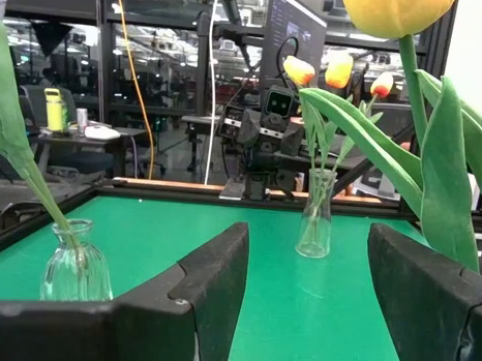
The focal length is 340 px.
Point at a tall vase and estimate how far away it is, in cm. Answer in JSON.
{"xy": [312, 247], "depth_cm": 57.3}
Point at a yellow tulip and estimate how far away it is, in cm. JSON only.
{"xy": [393, 12], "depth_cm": 8.3}
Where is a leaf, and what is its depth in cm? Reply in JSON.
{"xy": [448, 232], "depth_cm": 12.2}
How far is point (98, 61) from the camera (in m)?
3.248
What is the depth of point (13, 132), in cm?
26.5
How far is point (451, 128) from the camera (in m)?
0.096
